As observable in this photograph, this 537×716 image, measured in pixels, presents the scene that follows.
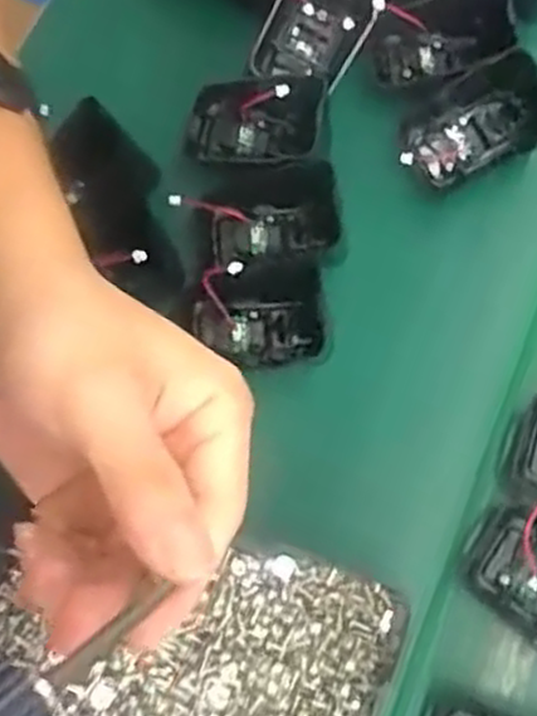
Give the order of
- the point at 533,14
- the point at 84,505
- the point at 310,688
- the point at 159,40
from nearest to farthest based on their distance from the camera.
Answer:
the point at 84,505, the point at 310,688, the point at 533,14, the point at 159,40

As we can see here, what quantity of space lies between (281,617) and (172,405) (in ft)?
0.407

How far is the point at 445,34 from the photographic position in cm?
41.1

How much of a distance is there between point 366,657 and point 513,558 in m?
0.075

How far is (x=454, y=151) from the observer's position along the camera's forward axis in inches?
15.60

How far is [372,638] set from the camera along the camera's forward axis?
34.1 centimetres

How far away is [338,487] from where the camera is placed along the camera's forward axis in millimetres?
452

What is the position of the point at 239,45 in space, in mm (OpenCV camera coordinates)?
(-16, -178, 473)

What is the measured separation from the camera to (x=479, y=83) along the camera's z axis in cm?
37.7

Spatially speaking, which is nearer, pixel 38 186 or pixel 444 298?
pixel 38 186

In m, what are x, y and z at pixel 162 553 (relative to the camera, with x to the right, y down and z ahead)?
(-0.026, 0.048, 0.227)

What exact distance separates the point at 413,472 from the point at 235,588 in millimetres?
139

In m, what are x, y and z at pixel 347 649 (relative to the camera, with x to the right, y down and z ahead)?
(0.030, 0.106, 0.338)

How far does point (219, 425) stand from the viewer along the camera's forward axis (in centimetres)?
26.5

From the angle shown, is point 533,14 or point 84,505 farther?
point 533,14

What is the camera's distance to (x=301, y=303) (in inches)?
15.24

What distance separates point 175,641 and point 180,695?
0.061ft

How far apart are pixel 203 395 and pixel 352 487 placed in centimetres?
20.3

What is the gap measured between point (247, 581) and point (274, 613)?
0.016 meters

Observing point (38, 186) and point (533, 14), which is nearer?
point (38, 186)

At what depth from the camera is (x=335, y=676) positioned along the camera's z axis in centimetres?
33.6

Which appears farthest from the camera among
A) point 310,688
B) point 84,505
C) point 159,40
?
point 159,40

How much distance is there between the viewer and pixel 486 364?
44.3cm
